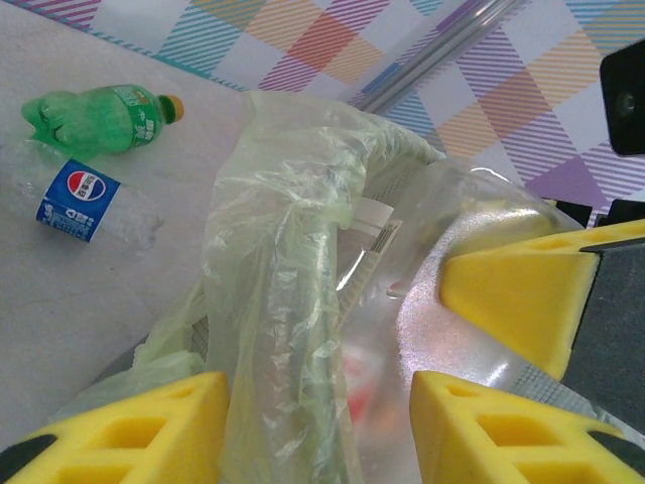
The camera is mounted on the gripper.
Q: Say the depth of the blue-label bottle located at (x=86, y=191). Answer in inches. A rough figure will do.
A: 12 inches
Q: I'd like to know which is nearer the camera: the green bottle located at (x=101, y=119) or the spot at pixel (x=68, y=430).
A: the spot at pixel (x=68, y=430)
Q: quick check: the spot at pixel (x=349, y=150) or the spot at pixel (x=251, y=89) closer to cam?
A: the spot at pixel (x=349, y=150)
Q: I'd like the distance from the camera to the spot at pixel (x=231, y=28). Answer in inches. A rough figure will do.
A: 22 inches
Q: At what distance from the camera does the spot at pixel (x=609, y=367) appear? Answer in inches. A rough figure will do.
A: 4 inches
